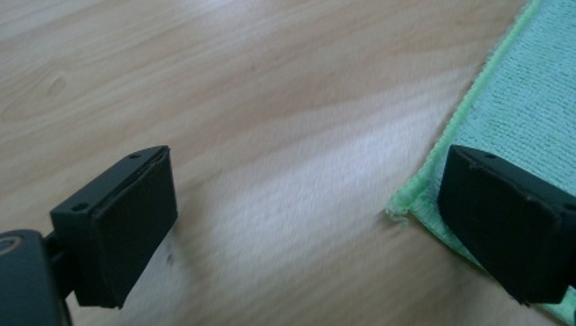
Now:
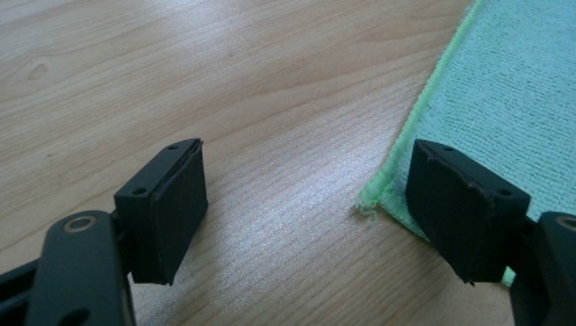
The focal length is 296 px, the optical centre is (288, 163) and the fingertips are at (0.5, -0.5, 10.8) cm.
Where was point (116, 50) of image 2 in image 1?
[134, 62]
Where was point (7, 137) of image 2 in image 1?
[29, 158]
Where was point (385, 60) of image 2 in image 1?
[424, 75]
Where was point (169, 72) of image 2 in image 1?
[188, 88]
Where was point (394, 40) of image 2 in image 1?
[436, 50]
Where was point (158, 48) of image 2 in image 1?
[177, 59]
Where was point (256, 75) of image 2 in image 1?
[280, 92]
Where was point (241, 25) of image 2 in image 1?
[265, 32]
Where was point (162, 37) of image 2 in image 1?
[182, 46]
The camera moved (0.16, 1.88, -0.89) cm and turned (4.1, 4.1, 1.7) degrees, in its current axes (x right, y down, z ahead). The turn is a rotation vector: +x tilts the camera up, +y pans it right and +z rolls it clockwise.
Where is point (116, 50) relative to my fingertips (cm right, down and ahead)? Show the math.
In image 1: (134, 62)
Lens distortion: small
Without the rotation = (134, 62) rotated by (-4.1, -4.1, -1.7) degrees = (107, 86)
Parallax in y = 86 - 50 = 36 px
Pixels from centre = 86 - 163 = -77 px
Depth = (focal length * move down - pixels from centre * move ahead) / parallax = (296 * 1.88 - (-77) * (-0.89)) / 36 = (556.48 - 68.53) / 36 = 487.95 / 36 = 13.6 cm
Right of the camera = (x - centre x) * depth / focal length = (116 - 288) * 13.6 / 296 = -7.9 cm
Down from the camera = (y - centre y) * depth / focal length = (50 - 163) * 13.6 / 296 = -5.2 cm
Offset = (right, down, depth) - fingertips = (-7.9, -5.2, 13.6) - (0.5, -0.5, 10.8) = (-8.4, -4.7, 2.8) cm
Between the fingers? no
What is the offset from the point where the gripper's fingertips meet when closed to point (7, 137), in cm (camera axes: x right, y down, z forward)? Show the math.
In image 1: (29, 158)
Lens distortion: small
Without the rotation = (29, 158) rotated by (-4.1, -4.1, -1.7) degrees = (-11, 188)
Parallax in y = 188 - 137 = 51 px
Pixels from centre = 188 - 163 = 25 px
Depth = (focal length * move down - pixels from centre * move ahead) / parallax = (296 * 1.88 - 25 * (-0.89)) / 51 = (556.48 - (-22.25)) / 51 = 578.73 / 51 = 11.3 cm
Right of the camera = (x - centre x) * depth / focal length = (7 - 288) * 11.3 / 296 = -10.7 cm
Down from the camera = (y - centre y) * depth / focal length = (137 - 163) * 11.3 / 296 = -1.0 cm
Offset = (right, down, depth) - fingertips = (-10.7, -1.0, 11.3) - (0.5, -0.5, 10.8) = (-11.2, -0.5, 0.5) cm
Between the fingers? no
